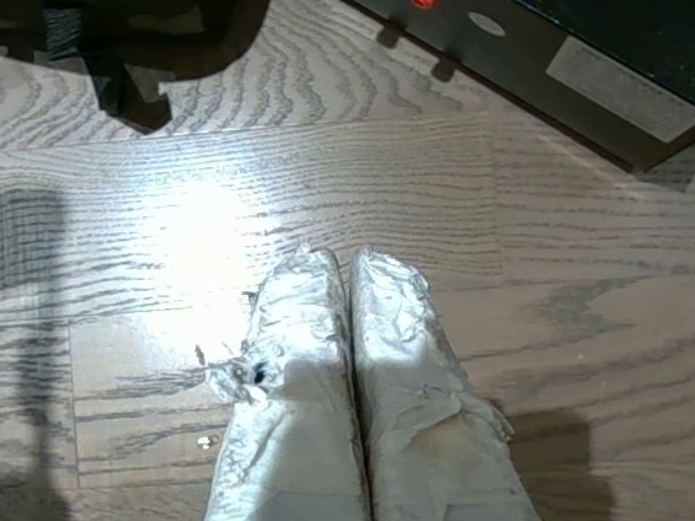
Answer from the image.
What's the z-distance of the point at (523,254) from the camera? A rough figure will do.

59 cm

What's the length of the vector from the point at (236,37) to the point at (423,15)? A rough figure will do.

15 cm

Give an estimate of the distance between the point at (175,151) and the point at (437,114). A rough figure will do.

20 cm

Find the distance between the point at (523,254) and the point at (38,290). A rough figure will do.

36 cm

camera to the point at (38,290) distance pls
A rough figure will do.

59 cm

